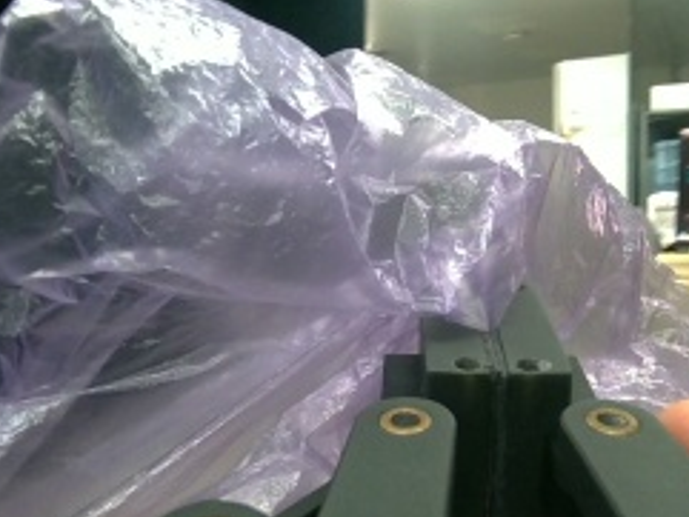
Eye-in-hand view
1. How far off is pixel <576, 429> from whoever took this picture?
Maybe 2.8 inches.
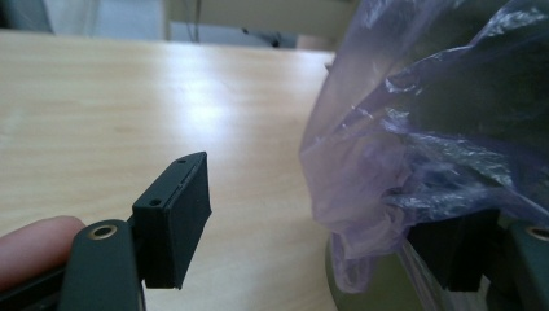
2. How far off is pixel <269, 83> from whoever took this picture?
Maybe 17.4 inches.
